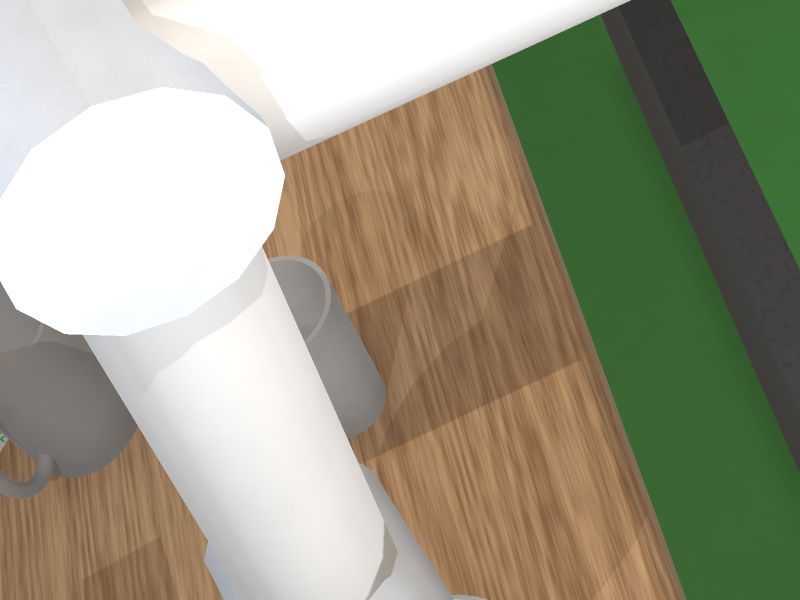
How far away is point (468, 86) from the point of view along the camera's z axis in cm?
106.6

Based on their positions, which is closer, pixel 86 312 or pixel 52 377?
pixel 86 312

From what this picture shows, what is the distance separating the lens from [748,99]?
2.11 m

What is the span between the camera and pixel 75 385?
965 millimetres

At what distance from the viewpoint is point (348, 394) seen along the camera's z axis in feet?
3.02

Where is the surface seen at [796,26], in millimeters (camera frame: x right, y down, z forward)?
(511, -352, 2144)

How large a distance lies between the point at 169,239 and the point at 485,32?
10.6 cm

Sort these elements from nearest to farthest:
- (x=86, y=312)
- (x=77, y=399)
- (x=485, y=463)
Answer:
1. (x=86, y=312)
2. (x=485, y=463)
3. (x=77, y=399)

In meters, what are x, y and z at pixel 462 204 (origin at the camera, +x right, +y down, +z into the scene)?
(0.038, -0.058, 1.015)

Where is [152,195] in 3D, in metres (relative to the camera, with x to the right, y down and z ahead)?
(-0.068, -0.029, 0.457)

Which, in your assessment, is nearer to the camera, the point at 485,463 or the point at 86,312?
the point at 86,312

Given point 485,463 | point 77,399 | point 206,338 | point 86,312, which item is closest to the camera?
point 86,312

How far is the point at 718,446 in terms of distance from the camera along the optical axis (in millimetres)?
1865

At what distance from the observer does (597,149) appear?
85.03 inches

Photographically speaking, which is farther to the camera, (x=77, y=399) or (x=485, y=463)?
(x=77, y=399)

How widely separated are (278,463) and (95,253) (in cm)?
14.5

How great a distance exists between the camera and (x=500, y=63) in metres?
2.31

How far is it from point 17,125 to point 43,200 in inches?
0.82

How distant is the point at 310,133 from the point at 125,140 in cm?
6.0

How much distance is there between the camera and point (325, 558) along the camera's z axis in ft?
2.07

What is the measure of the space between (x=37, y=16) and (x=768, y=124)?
1720 mm

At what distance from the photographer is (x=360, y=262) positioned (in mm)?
1021

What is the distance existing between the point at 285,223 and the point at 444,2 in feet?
2.01
